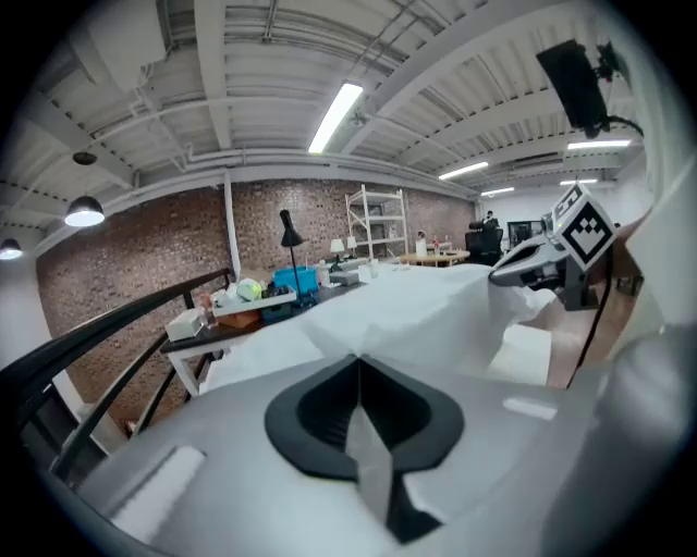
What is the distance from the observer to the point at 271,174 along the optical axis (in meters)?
2.44

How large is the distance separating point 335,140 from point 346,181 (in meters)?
0.83

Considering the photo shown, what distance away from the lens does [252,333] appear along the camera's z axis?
2.105 feet

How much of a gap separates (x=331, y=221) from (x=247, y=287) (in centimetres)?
263.4

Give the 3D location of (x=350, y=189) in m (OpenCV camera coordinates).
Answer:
(-0.071, -1.752, 3.190)

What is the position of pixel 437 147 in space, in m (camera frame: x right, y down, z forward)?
(1.616, -2.461, 2.518)

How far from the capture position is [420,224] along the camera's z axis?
13.890 feet

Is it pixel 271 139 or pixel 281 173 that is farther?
pixel 281 173

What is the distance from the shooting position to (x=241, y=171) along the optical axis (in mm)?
2181

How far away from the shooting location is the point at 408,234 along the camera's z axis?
13.226ft

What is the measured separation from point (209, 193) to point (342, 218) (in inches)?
95.47

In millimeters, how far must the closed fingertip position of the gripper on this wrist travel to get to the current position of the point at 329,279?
1142

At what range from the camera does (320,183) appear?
2.89 meters

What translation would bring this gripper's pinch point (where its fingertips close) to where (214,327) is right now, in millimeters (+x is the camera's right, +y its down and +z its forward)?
(-696, 213, 540)

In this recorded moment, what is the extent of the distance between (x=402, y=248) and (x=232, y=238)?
140.46 inches

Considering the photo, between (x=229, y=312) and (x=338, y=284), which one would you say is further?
(x=338, y=284)

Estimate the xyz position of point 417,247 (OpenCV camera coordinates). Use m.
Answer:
(0.874, -0.367, 2.153)

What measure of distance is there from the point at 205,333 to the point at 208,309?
7.06 inches

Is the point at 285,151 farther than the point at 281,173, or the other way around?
the point at 281,173

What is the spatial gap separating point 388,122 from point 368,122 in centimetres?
26.6

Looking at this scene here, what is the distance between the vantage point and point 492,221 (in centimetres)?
283.4

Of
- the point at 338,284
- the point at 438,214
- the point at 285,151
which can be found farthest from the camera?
the point at 438,214

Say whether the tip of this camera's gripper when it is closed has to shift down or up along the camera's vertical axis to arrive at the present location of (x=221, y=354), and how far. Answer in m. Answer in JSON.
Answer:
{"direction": "down", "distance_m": 0.704}

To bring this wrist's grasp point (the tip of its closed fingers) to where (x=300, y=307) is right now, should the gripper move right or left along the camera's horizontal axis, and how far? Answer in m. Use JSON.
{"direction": "left", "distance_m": 0.282}

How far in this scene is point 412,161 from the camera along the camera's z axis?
3089mm

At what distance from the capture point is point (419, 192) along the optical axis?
4.14m

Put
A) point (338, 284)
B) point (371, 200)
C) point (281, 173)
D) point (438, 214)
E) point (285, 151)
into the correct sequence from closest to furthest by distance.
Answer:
1. point (338, 284)
2. point (285, 151)
3. point (281, 173)
4. point (371, 200)
5. point (438, 214)
